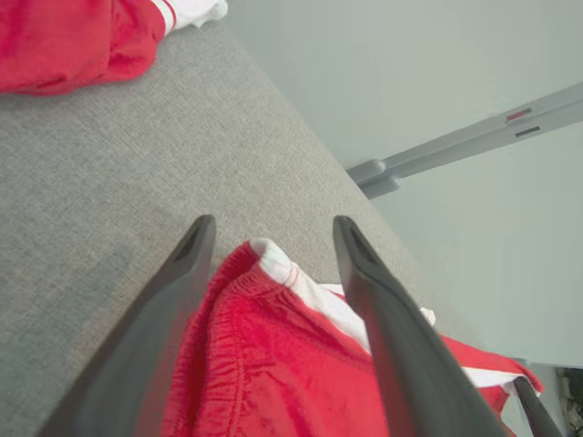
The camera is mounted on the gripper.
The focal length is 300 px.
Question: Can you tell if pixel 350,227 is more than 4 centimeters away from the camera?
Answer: Yep

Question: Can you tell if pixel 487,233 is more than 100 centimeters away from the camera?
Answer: Nope

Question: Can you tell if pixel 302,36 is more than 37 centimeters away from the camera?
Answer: Yep

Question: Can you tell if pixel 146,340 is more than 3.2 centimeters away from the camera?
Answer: Yep

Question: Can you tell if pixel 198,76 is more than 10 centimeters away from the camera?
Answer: Yep

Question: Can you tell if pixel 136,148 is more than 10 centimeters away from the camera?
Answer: Yep

